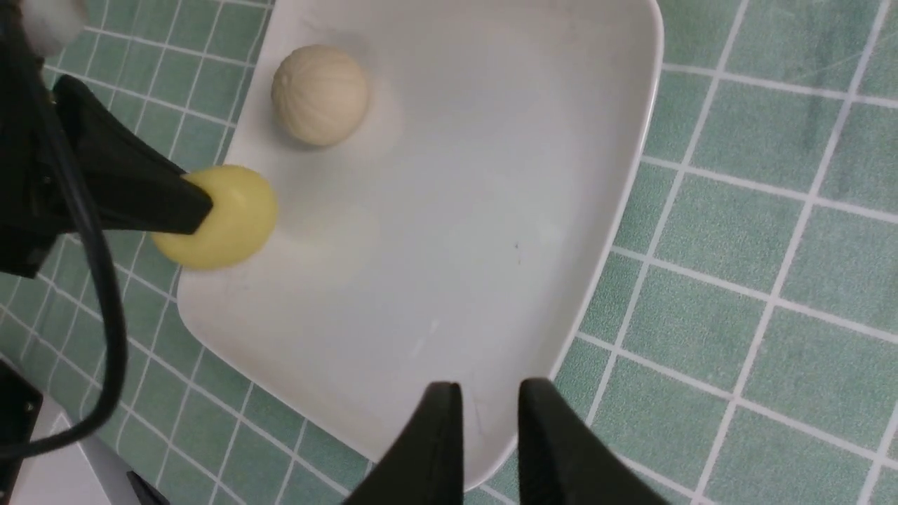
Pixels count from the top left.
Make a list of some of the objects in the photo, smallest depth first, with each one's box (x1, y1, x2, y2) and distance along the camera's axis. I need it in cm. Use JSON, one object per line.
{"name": "white tray", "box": [178, 0, 663, 487], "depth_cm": 31.4}
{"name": "beige round potato", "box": [271, 45, 370, 147], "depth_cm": 32.6}

